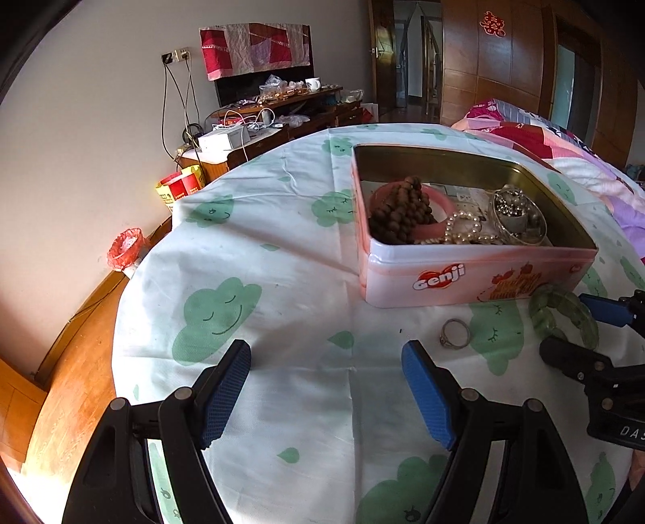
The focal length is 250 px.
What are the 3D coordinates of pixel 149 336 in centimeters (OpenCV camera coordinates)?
(-11.3, 3.8, 12.8)

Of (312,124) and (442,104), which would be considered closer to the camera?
(312,124)

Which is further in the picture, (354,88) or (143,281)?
(354,88)

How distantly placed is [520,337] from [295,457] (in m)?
0.144

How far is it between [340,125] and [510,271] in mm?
1864

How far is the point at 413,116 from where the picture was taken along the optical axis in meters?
2.927

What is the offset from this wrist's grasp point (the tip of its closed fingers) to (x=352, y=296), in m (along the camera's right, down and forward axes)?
(0.017, -0.024, 0.018)

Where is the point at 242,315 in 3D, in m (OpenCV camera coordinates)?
(-0.047, 0.021, 0.134)

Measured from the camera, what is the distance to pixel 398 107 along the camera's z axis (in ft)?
10.477

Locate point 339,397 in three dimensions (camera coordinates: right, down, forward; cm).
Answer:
(0.6, 5.4, 10.2)

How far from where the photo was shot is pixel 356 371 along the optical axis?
112 mm

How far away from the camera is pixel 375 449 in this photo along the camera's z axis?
85mm

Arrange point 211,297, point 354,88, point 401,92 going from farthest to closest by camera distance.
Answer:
1. point 401,92
2. point 354,88
3. point 211,297

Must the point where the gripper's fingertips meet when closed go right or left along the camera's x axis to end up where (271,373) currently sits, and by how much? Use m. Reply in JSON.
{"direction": "left", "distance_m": 0.025}

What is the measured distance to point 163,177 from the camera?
1088 millimetres

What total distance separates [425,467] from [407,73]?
5037 millimetres

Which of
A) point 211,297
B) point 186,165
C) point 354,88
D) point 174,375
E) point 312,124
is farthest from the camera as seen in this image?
point 354,88

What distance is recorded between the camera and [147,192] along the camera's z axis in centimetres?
104.6

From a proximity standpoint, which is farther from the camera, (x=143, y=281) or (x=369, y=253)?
(x=143, y=281)

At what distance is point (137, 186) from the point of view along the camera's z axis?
97.5 centimetres

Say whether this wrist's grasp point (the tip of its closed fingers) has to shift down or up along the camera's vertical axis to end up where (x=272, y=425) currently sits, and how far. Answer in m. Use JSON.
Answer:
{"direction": "down", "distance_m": 0.030}

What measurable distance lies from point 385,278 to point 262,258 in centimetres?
8.4

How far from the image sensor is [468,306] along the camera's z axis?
0.137 m

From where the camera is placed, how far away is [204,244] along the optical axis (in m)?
0.175

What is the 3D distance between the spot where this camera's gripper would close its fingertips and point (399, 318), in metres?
0.045

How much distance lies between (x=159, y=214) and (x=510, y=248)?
1527mm

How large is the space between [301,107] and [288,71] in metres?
0.313
